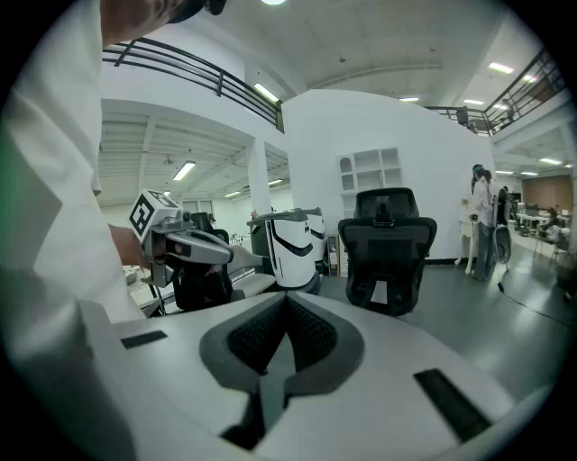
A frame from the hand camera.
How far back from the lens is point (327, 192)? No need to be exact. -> 2.4 meters
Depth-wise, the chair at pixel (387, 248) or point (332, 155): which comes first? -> the chair at pixel (387, 248)
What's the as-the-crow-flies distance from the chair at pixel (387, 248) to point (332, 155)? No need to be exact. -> 2.1 meters
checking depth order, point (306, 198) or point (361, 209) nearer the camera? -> point (361, 209)
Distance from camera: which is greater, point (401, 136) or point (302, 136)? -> point (302, 136)
